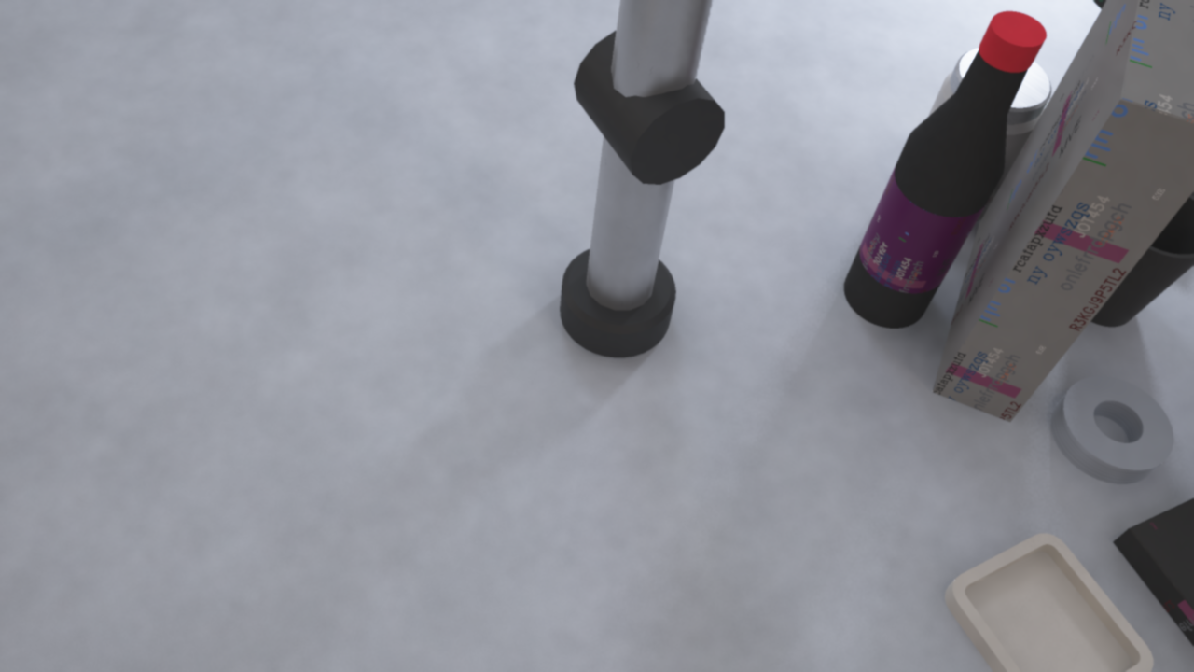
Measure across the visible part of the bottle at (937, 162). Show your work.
Actual size ≈ 5.9 cm
Endpoints: (905, 144), (992, 192)
Size in the image = sqrt((992 - 905)^2 + (192 - 144)^2) = 99 px
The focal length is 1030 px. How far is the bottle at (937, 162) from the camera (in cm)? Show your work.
Depth = focal length * actual size / size in the image = 1030 * 5.9 / 99 = 61.4 cm
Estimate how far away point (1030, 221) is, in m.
0.583
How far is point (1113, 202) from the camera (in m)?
0.524
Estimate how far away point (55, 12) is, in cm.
83.8
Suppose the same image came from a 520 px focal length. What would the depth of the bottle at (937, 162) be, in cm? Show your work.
Depth = focal length * actual size / size in the image = 520 * 5.9 / 99 = 31.0 cm
